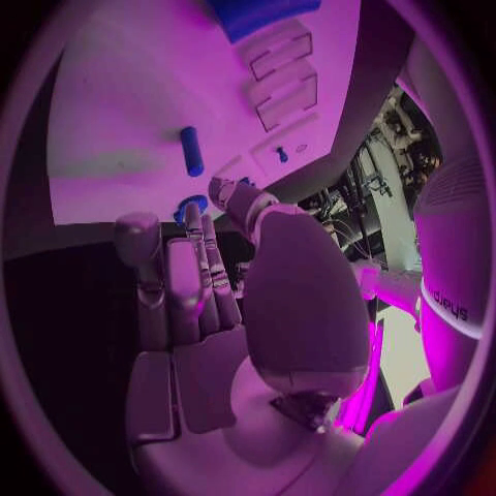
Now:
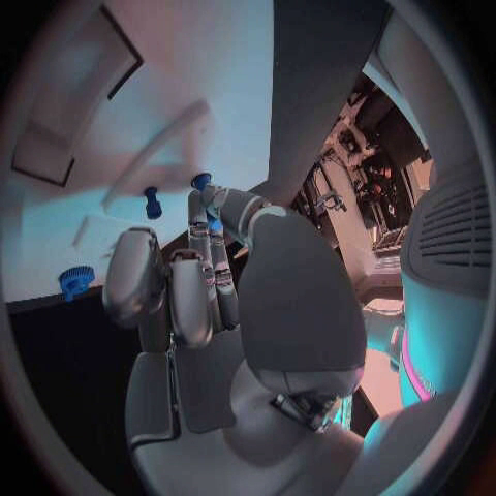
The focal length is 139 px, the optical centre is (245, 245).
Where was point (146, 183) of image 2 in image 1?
[280, 142]
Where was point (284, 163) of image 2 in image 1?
[341, 143]
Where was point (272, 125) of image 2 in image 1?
[339, 121]
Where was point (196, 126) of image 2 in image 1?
[311, 120]
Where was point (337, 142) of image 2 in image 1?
[383, 121]
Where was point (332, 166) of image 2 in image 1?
[378, 147]
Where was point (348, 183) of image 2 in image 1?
[394, 167]
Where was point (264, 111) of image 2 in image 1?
[337, 115]
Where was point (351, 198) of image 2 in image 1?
[397, 184]
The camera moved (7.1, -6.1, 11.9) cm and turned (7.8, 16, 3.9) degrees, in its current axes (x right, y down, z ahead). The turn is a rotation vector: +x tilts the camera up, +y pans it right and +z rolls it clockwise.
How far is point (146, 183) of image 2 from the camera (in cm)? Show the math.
In image 1: (280, 142)
Lens distortion: too large to triangulate
Estimated depth ≈ 9.3 cm
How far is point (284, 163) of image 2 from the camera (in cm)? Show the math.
In image 1: (341, 143)
Lens distortion: too large to triangulate
Estimated depth ≈ 20.9 cm
